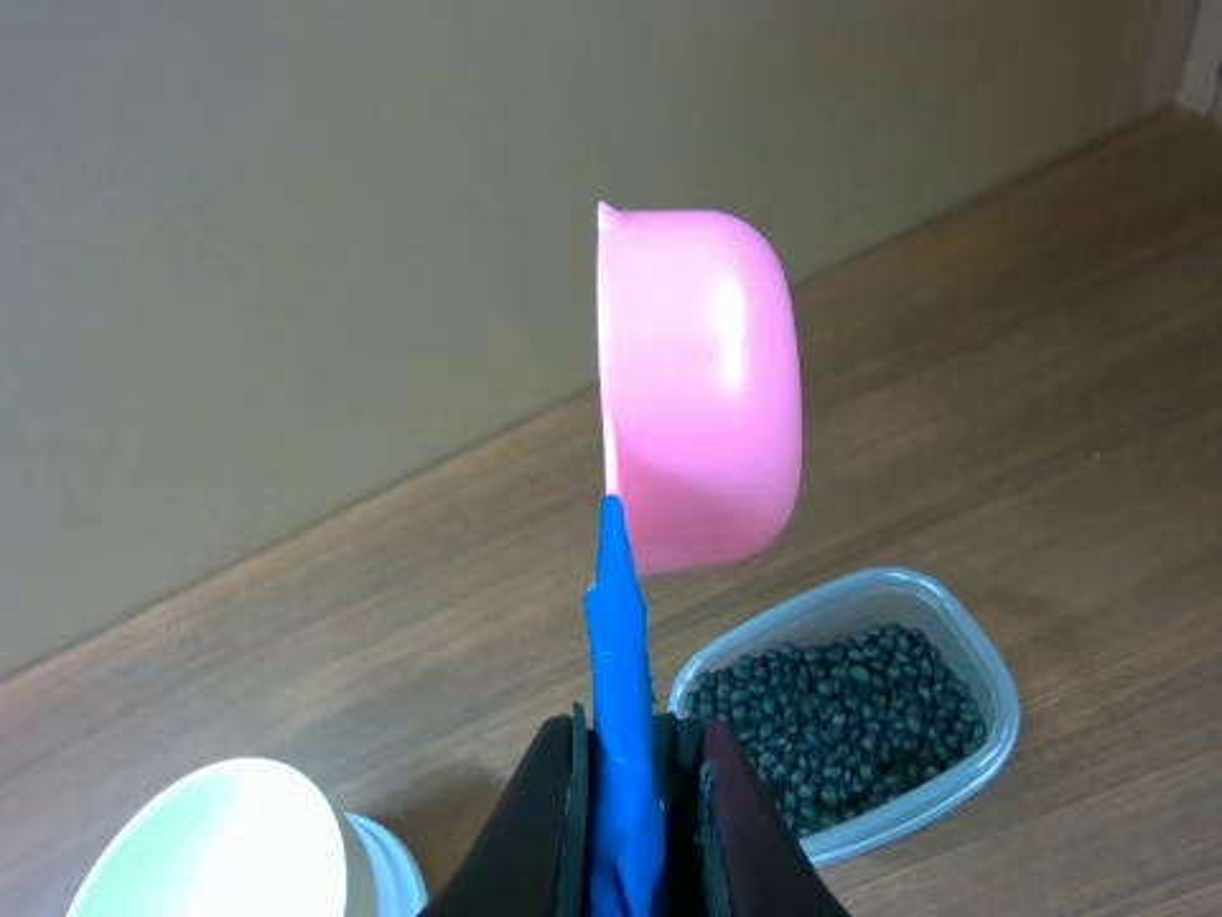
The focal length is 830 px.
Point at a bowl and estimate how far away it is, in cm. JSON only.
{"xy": [882, 597], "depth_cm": 43.5}
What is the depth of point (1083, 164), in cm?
66.3
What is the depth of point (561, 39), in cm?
48.7
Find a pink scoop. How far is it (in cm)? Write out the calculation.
Pixel: (693, 306)
Opposite edges: (690, 212), (710, 563)
Apparent span = sqrt((710 - 690)^2 + (563 - 212)^2) = 352 px
True span ≈ 6.1 cm
Distance = focal length * true span / apparent span = 830 * 6.1 / 352 = 14.4 cm
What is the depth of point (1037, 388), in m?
0.554
